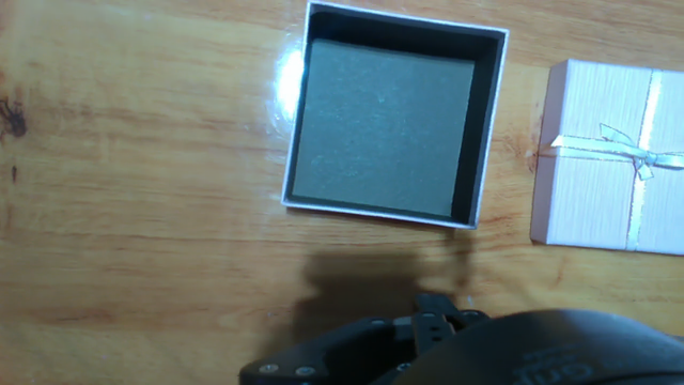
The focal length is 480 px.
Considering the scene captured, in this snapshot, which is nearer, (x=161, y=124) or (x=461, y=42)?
(x=461, y=42)

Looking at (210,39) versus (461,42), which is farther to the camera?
(210,39)

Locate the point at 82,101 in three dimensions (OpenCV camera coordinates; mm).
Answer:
(-222, -78, 405)

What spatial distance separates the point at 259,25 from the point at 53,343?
0.323 m

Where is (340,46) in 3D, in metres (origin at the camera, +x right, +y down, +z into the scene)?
(-0.007, -0.126, 0.413)

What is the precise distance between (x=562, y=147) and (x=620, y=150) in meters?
0.048

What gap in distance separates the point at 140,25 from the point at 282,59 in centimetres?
12.0

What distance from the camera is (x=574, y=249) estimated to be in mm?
435

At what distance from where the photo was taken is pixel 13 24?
39.8cm

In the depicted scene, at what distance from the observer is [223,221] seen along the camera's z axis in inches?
16.42

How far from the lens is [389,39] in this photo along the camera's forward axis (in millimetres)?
395

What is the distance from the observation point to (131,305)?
41.7 centimetres

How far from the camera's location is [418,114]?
1.378 ft

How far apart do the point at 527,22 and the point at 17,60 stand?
0.431m

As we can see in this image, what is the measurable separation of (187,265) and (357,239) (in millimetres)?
148

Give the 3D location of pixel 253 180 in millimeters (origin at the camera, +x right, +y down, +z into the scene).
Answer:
(-82, -12, 416)

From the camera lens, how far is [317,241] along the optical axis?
422mm

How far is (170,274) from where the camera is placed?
41.7 cm

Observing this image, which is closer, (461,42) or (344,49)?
(461,42)

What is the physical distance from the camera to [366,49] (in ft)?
1.358

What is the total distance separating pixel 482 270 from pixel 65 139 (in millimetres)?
374
